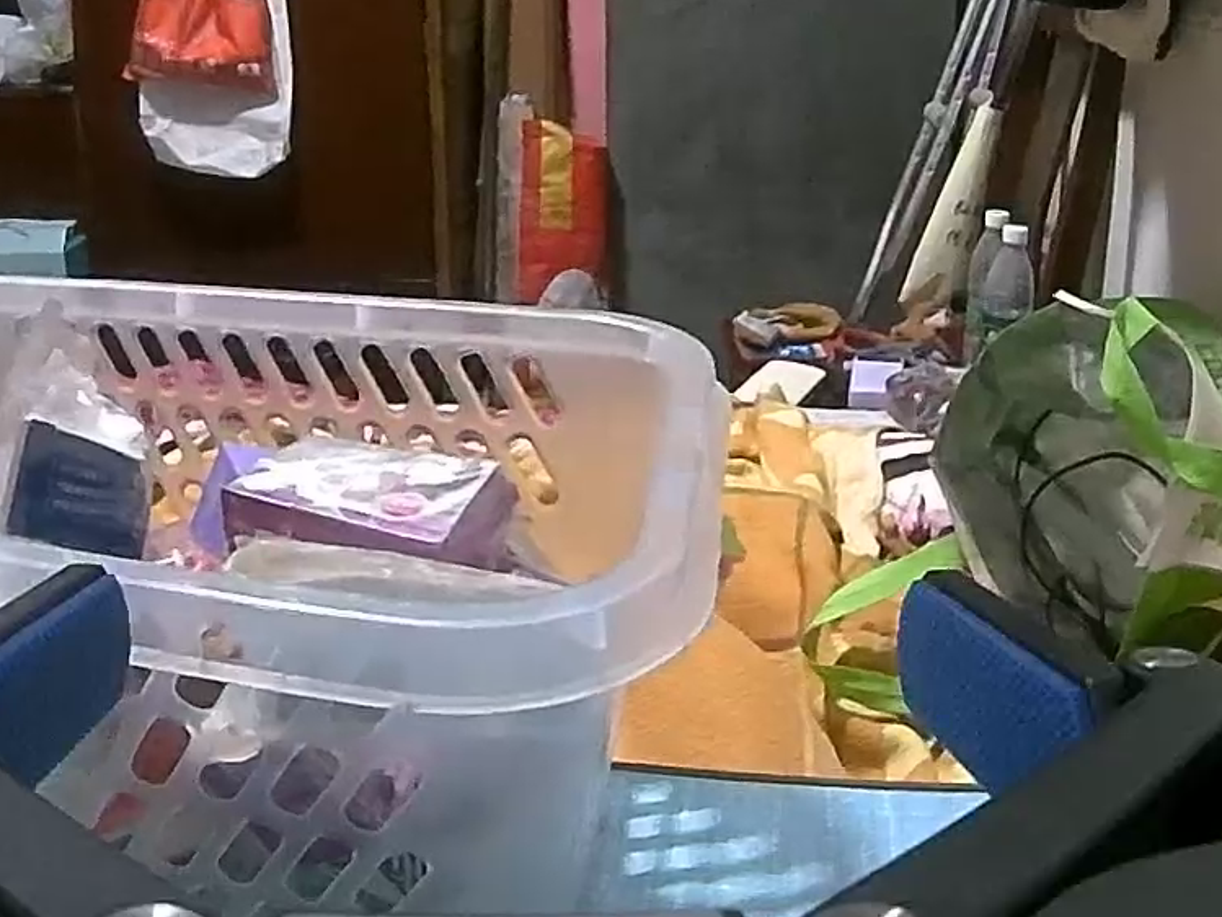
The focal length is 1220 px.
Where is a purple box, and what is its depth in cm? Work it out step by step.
Location: (371, 508)
Edge pixels: (225, 486), (512, 515)
Apparent span = √((512 − 225)² + (515 − 486)²) = 288 px
Real span ≈ 7.2 cm
Depth = focal length × real span / apparent span = 1220 × 7.2 / 288 = 30.5 cm
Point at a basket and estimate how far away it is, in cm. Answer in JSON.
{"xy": [664, 508], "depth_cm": 25.6}
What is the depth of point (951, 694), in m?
0.11
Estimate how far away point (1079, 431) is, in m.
0.87
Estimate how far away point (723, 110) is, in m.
2.60
